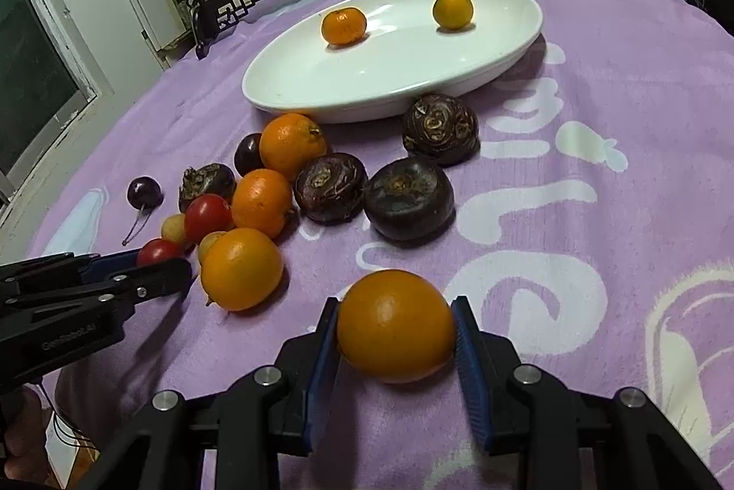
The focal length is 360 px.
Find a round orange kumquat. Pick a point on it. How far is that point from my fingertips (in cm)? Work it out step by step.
Where the fingertips would meet: pixel (402, 315), depth ~ 12.9 cm
Round orange kumquat: pixel (396, 325), depth ~ 9.9 cm
Ahead = object depth - fingertip depth = 9.9 - 12.9 = -3.0 cm
Right of the fingertips ~ -0.2 cm
Down from the fingertips ~ -0.6 cm
Total distance = sqrt(ahead**2 + right**2 + down**2) = sqrt((-3.0)**2 + (-0.2)**2 + (-0.6)**2) = 3.1 cm
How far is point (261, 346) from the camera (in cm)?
14.2
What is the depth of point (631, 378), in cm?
9.4
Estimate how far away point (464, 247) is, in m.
0.154
